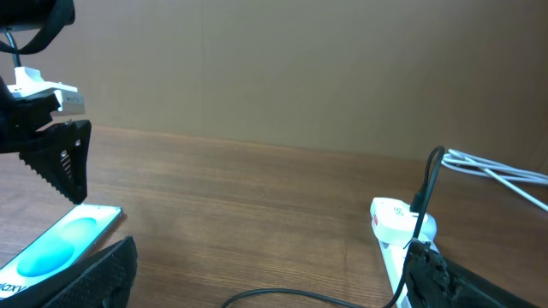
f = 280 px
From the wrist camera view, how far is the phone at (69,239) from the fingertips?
13.5 in
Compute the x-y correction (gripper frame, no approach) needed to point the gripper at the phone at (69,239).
9.5 in left and 6.3 in down
